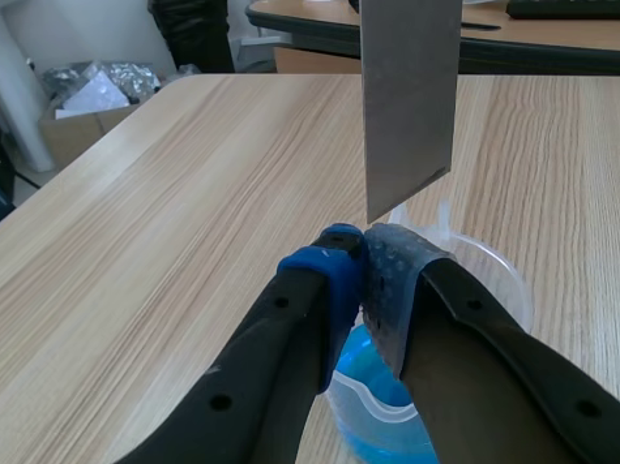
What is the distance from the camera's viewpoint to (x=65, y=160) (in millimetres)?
2094

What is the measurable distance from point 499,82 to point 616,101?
115 mm

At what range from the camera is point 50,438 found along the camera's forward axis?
0.279 meters

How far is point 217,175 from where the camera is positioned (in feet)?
1.570

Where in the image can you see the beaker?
(487, 266)

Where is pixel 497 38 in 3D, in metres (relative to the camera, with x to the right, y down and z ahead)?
(0.215, -0.221, 0.592)

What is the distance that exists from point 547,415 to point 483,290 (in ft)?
0.113

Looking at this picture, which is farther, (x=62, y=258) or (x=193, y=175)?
(x=193, y=175)

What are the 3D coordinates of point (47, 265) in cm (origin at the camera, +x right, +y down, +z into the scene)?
(-20.8, 2.7, 40.6)

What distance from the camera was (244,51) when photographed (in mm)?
2559

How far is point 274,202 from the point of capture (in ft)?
1.411

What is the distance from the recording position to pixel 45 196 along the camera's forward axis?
496mm

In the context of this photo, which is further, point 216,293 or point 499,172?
point 499,172

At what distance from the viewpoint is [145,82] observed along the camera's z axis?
7.003 feet

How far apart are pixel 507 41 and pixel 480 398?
586mm

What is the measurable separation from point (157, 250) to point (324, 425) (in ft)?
0.680

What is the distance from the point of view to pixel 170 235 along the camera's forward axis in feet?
1.362

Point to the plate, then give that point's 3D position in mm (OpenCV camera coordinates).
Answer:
[411, 64], at (33, -54, 168)

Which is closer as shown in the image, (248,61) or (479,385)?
(479,385)
